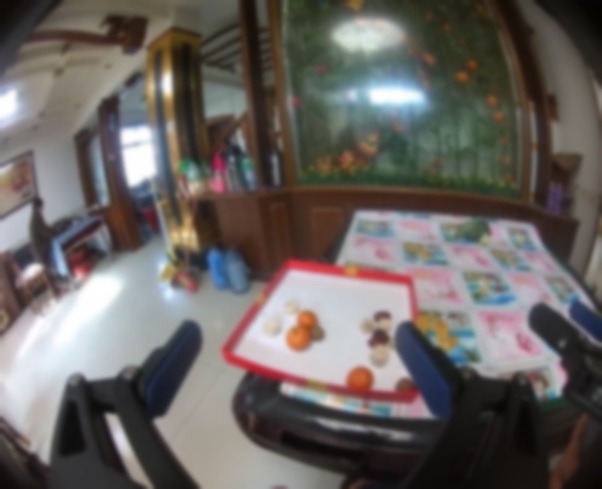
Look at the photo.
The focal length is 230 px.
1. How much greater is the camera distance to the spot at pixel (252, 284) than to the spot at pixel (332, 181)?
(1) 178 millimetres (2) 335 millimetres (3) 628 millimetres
2
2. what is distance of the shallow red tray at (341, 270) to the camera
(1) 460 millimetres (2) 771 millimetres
1
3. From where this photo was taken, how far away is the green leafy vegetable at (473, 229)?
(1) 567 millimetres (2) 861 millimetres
1
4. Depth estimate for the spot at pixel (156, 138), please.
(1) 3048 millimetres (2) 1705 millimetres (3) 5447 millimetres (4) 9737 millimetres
2
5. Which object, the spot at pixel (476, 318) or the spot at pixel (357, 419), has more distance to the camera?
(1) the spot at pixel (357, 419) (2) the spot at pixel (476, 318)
2
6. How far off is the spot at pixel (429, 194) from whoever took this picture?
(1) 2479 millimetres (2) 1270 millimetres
2
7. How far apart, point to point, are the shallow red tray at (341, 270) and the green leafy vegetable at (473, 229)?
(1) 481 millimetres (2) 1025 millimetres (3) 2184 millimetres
1
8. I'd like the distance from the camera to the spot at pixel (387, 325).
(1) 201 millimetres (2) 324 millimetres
2
